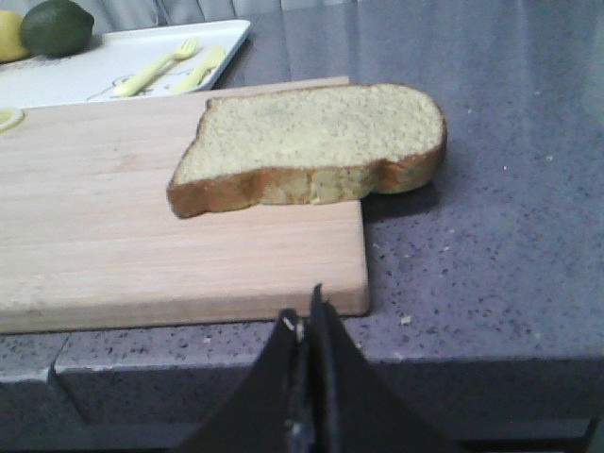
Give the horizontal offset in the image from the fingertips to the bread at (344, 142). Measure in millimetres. right: 20 millimetres
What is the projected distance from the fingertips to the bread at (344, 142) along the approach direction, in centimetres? 14.1 centimetres
